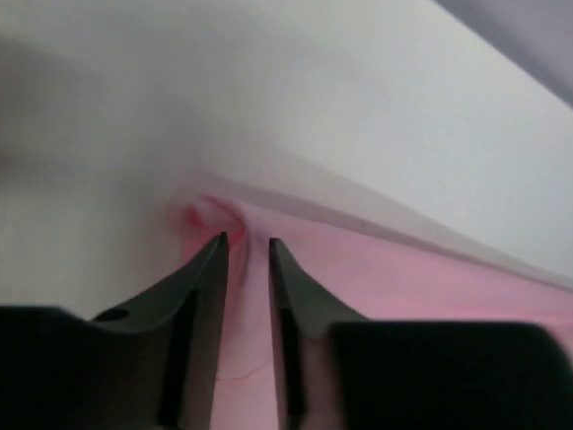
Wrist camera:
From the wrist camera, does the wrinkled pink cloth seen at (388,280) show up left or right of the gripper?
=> right
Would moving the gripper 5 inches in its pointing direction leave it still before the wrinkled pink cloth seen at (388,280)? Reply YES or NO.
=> NO
